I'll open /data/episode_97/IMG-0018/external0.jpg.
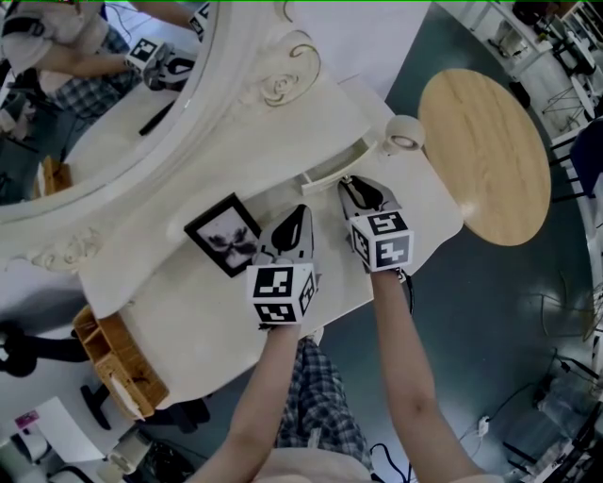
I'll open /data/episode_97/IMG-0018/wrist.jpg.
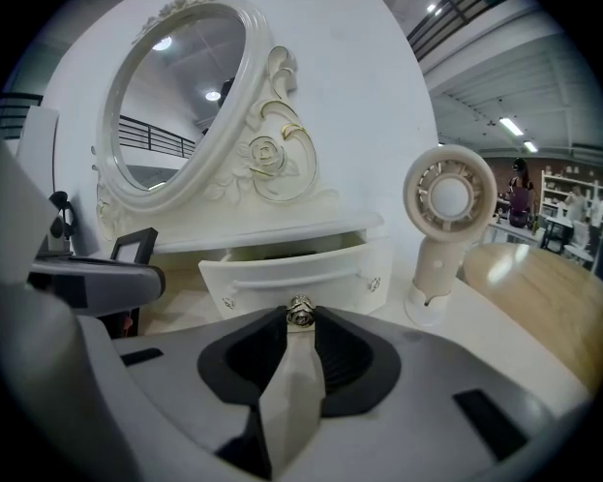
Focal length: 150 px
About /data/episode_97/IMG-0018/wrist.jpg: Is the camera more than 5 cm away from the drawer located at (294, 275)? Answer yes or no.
Yes.
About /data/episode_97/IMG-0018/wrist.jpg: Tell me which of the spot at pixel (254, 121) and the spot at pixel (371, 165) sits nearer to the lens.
The spot at pixel (254, 121).
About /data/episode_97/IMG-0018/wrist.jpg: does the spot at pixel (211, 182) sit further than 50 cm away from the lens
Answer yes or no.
No.
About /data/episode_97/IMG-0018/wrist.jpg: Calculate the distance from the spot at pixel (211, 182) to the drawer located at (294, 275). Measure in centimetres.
Approximately 23.6 cm.
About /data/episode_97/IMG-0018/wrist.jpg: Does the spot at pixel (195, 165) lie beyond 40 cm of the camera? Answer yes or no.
No.
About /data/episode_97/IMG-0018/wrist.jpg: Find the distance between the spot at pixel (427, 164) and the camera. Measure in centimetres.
Approximately 7.8 cm.
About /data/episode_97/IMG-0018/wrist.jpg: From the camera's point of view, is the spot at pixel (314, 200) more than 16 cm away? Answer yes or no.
Yes.
